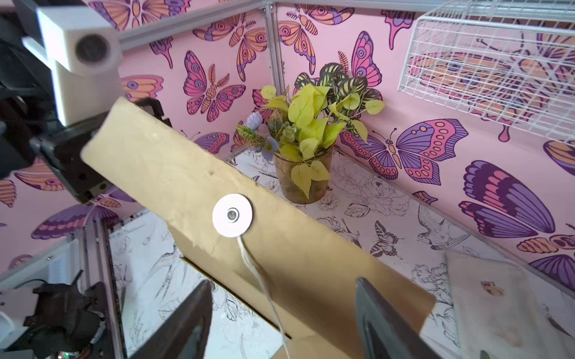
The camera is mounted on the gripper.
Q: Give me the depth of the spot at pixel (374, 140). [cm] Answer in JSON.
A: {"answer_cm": 58.3}
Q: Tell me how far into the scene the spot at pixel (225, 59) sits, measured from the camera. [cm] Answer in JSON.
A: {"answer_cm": 62.9}
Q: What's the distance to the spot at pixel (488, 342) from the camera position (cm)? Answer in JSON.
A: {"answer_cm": 34.3}
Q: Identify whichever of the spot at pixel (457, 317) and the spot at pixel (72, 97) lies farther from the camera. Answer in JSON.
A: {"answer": "spot at pixel (457, 317)"}
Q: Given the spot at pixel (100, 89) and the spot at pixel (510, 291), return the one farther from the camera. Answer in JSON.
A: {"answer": "spot at pixel (510, 291)"}
